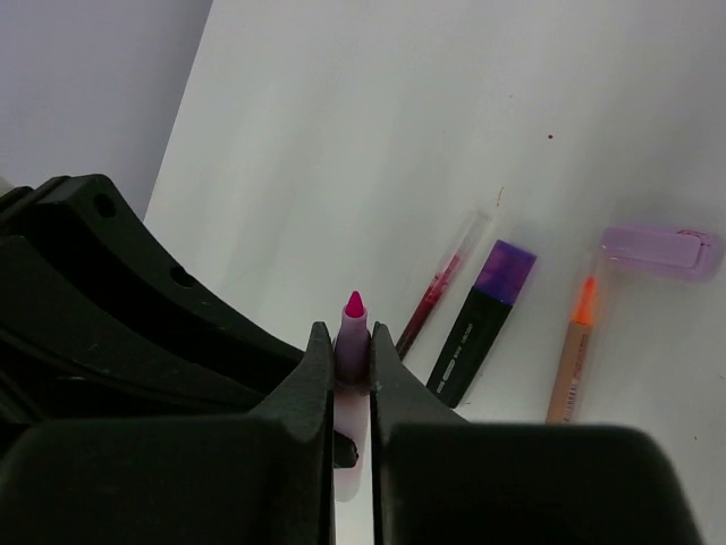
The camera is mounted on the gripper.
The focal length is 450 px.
the depth at point (214, 388), in cm? Just the number.
Answer:
13.1
I'd like to know the distance between point (542, 370) and point (267, 177). Give it in cm. Just the number.
Answer:
32.1
Can you tell how much farther the camera is from point (275, 327) than from point (474, 217), in cm? Just the number.
Answer:
11.2
Which of the two, point (542, 370) or point (466, 479), is further from the camera?
Answer:
point (542, 370)
